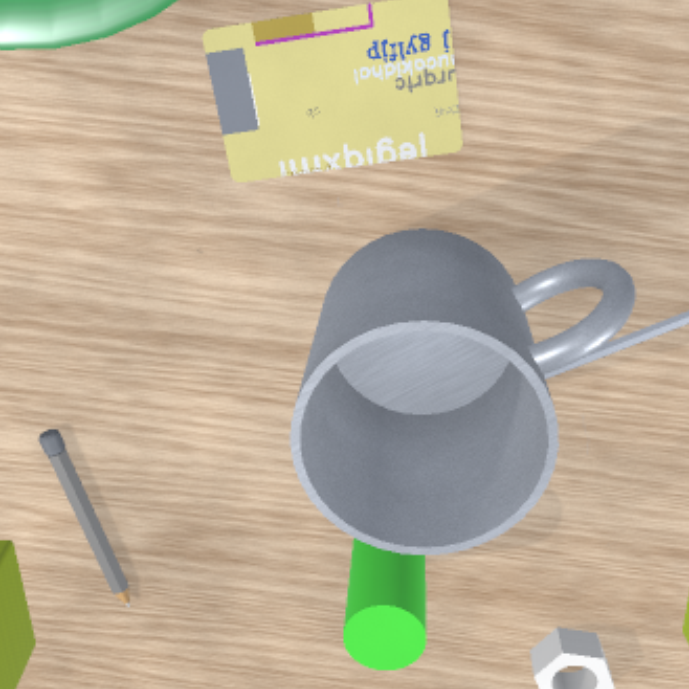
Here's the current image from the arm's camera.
(1) does the card at (336, 89) sit closer to the lens than the pencil at (84, 514) does
(yes/no)
Solution: yes
(2) Measure how far the pencil at (84, 514) and the cylinder at (386, 608) are from each other.
Solution: Straight line: 14.5 cm.
(3) closer one? pixel (254, 143) / the nut at (576, 681)
Solution: pixel (254, 143)
(4) Roughly how far is pixel (547, 572) from the mug at (434, 398) in the actual scene?
Solution: About 10.3 cm, straight-line.
(5) depth of the mug at (434, 398)
Solution: Close to 35.8 cm.
